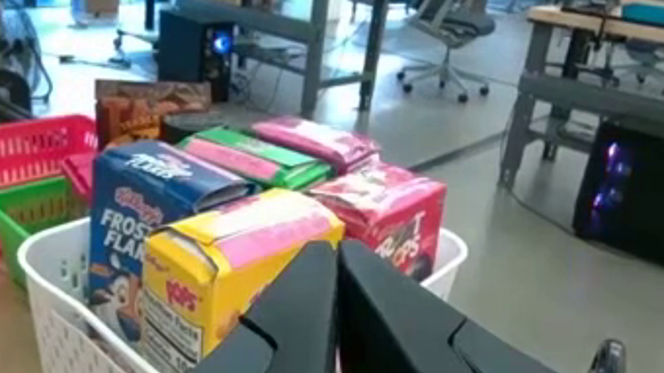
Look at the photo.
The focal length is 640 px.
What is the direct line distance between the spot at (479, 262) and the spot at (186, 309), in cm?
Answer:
177
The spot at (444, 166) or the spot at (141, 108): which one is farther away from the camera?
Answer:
spot at (444, 166)
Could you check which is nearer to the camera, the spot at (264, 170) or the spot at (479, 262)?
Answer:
spot at (264, 170)
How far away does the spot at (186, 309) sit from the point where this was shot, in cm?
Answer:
22
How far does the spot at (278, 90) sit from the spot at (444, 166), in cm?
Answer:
104
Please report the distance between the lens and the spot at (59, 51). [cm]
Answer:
334
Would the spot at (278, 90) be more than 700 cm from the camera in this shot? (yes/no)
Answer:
No
